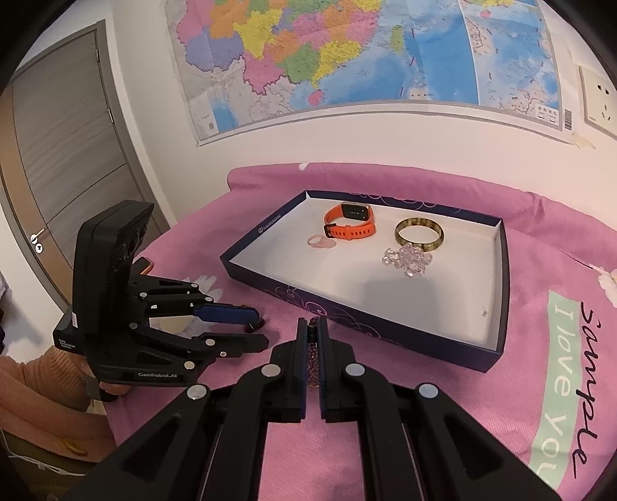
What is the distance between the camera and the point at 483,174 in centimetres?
26.3

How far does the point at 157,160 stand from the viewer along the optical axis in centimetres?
99.1

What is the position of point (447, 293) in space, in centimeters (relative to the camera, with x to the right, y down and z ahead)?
(13.0, 2.5, 19.7)

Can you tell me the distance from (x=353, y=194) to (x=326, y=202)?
0.169ft

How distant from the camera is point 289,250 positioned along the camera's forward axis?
0.997ft

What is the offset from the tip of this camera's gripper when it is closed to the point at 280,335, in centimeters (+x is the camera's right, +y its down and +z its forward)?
(-2.7, 2.6, 8.0)

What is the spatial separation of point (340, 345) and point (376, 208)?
0.848 ft

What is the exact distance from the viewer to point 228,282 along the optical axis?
0.28 m

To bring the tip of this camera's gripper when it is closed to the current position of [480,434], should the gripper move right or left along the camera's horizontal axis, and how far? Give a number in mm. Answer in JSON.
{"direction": "right", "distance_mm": 47}

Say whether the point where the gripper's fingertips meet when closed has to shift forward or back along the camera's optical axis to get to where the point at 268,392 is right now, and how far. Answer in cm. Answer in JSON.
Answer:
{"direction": "back", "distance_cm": 5.9}

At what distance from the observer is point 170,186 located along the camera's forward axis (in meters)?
1.06

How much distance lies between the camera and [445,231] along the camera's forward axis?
0.26m

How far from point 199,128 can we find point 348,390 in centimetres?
81.9

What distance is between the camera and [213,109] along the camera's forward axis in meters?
0.52

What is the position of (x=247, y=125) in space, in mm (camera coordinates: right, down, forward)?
(-152, -348, 490)

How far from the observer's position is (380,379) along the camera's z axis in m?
0.07

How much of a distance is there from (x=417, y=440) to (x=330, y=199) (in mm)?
343

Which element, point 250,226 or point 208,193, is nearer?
point 250,226

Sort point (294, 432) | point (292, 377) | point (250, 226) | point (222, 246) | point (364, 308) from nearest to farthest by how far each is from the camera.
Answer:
point (292, 377)
point (294, 432)
point (364, 308)
point (222, 246)
point (250, 226)

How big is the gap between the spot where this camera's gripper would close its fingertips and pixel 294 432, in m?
0.08

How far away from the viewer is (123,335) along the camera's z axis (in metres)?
0.12

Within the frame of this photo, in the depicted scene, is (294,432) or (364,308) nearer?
(294,432)

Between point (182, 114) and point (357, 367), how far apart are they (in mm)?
913

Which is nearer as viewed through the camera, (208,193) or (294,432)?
(294,432)

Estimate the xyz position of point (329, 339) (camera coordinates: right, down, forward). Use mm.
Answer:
(8, 31, 99)

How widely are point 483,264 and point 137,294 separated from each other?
34.2cm

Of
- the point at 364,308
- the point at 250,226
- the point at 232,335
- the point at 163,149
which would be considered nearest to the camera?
the point at 232,335
